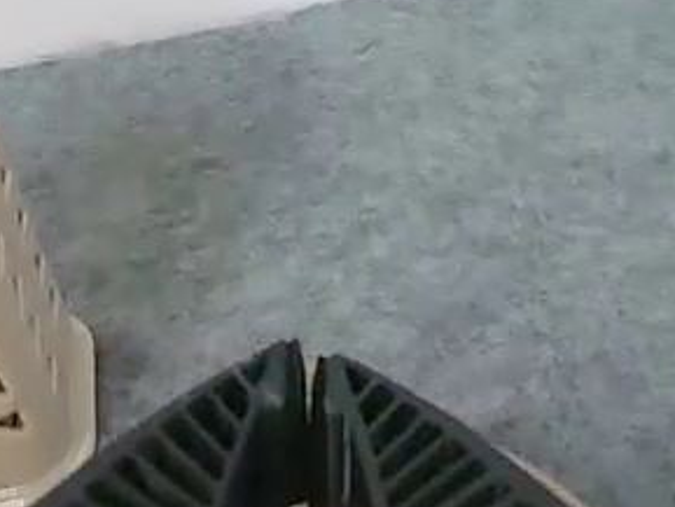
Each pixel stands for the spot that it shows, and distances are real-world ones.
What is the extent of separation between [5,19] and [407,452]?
424 mm

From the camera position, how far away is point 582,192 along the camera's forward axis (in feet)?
1.222

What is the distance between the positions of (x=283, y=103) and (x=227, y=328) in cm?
12.7

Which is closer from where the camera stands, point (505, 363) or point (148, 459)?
point (148, 459)

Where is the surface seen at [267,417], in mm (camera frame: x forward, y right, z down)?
(121, -8, 18)

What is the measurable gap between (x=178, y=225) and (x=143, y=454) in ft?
0.948

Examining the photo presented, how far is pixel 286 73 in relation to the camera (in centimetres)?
45.8

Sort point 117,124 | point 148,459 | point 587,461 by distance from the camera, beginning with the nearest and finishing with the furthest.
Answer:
point 148,459 → point 587,461 → point 117,124

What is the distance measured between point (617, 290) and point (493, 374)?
0.170ft

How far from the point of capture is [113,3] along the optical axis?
0.487 m

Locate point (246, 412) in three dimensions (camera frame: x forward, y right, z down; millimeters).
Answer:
(121, -10, 18)

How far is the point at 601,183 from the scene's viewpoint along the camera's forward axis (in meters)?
0.374

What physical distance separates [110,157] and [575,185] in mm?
188

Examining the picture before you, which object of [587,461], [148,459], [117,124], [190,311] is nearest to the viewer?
[148,459]

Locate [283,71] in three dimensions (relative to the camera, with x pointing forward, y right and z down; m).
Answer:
(0.460, -0.024, -0.080)

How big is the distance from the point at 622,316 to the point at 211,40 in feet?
0.824

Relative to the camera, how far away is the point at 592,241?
0.352 m

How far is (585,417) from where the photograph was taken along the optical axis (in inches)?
11.83

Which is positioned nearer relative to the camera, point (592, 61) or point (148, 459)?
point (148, 459)

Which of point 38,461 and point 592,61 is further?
point 592,61

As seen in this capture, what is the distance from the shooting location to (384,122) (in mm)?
422

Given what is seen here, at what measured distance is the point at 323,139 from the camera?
42.0cm

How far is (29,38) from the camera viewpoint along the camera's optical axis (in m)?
0.491
